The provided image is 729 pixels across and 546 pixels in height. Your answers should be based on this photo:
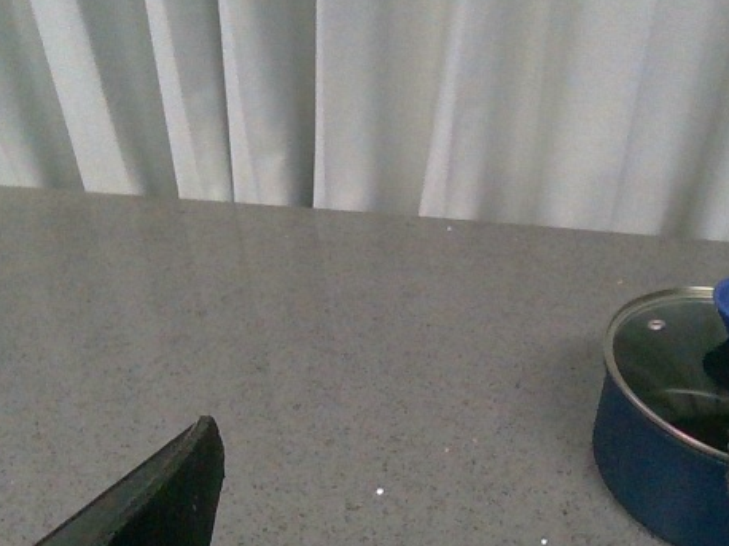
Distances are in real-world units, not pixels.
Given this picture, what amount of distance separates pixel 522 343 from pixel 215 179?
0.445 m

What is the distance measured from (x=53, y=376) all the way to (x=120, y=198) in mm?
391

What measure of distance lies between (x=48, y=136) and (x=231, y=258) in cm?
34.9

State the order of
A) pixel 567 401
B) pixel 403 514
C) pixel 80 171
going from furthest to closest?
pixel 80 171
pixel 567 401
pixel 403 514

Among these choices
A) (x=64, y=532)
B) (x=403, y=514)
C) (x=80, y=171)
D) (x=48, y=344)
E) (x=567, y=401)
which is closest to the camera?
(x=64, y=532)

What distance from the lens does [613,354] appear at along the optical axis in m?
0.377

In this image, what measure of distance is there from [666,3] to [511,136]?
0.195m

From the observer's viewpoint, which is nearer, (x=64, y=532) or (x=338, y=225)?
(x=64, y=532)

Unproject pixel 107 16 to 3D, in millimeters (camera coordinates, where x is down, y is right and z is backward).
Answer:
(-278, -278, -726)

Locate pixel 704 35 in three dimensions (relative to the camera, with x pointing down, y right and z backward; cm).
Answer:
(-22.8, 32.6, -59.6)

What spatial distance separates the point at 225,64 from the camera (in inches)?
27.20

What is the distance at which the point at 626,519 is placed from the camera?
1.193ft

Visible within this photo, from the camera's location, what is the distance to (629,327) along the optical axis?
1.312ft

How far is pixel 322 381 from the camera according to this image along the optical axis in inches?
19.32

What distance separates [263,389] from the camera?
48.6 cm

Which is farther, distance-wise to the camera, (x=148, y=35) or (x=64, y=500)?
(x=148, y=35)

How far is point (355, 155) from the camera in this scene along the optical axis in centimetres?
73.6

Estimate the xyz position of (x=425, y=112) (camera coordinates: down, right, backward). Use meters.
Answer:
(-0.177, 0.069, -0.709)

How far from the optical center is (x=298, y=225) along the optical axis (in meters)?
0.762

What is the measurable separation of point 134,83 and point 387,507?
0.597m

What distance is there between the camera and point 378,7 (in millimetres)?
653

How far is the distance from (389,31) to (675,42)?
284mm

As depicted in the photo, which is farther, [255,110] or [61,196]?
[61,196]
